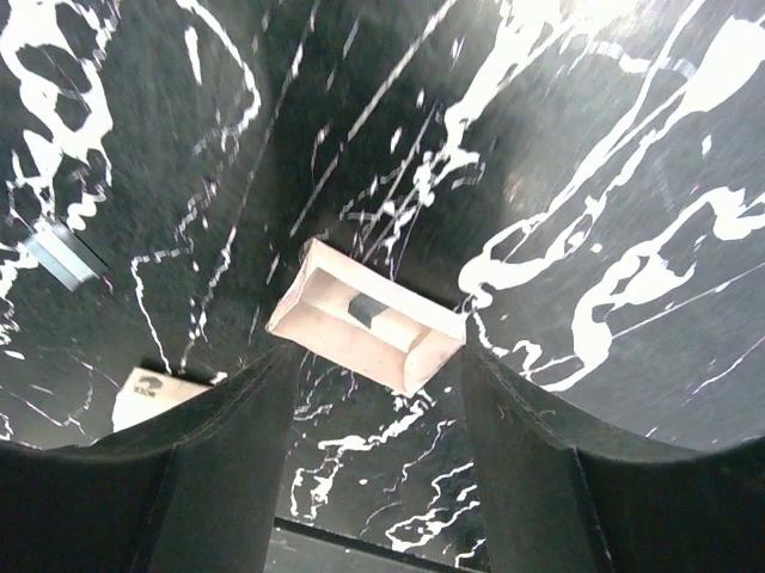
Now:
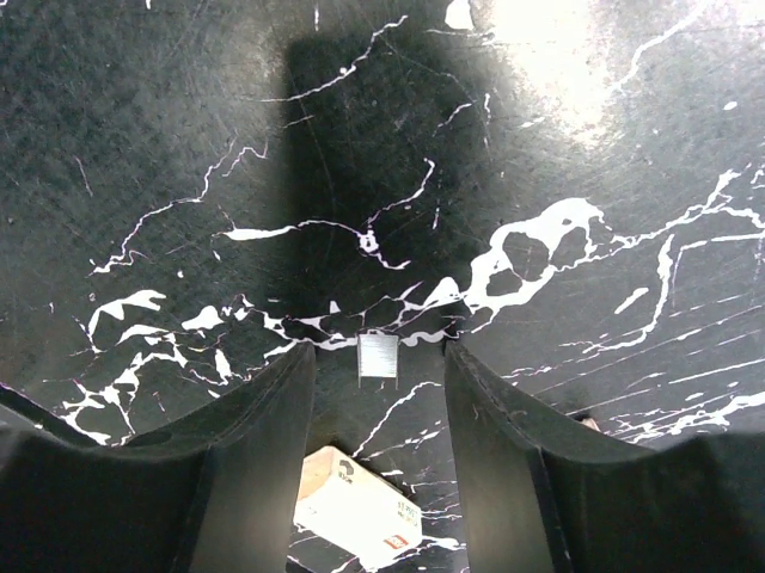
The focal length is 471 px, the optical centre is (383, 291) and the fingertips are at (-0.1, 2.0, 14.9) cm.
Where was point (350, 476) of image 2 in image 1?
[155, 390]
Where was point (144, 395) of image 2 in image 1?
out of view
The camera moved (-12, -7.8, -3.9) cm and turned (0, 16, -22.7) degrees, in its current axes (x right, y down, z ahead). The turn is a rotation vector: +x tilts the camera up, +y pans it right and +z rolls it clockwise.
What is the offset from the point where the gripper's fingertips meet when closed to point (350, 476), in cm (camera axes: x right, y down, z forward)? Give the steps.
Same point in image 1: (155, 390)
Lens distortion: small
Without the rotation = (155, 390) rotated by (0, -16, 22.7) degrees = (-63, 265)
Shift in x = -63 - 350 = -413 px
Pixels from centre = -63 - 383 = -446 px
Depth = (focal length · move right - pixels from centre · move ahead) / shift = (471 · (-12) - (-446) · (-3.9)) / (-413) = (-5652 - 1739.4) / (-413) = -7391.4 / (-413) = 17.9 cm
Right of the camera = (x - centre x) · depth / focal length = (350 - 383) · 17.9 / 471 = -1.3 cm
Down from the camera = (y - centre y) · depth / focal length = (476 - 291) · 17.9 / 471 = 7.0 cm
From the fingertips = (right, down, depth) - fingertips = (-1.3, 7.0, 17.9) - (-0.1, 2.0, 14.9) = (-1.2, 5.0, 3.0) cm
Is that point where the fingertips would close? no
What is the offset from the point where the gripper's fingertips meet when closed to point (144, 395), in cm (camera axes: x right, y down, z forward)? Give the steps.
Same point in image 1: out of view, so can't triangulate
Estimated depth ≈ 17.1 cm
Right of the camera = (x - centre x) · depth / focal length = (144 - 383) · 17.1 / 471 = -8.7 cm
Down from the camera = (y - centre y) · depth / focal length = (395 - 291) · 17.1 / 471 = 3.8 cm
From the fingertips = (right, down, depth) - fingertips = (-8.7, 3.8, 17.1) - (-0.1, 2.0, 14.9) = (-8.6, 1.8, 2.2) cm
Is that point where the fingertips would close? no
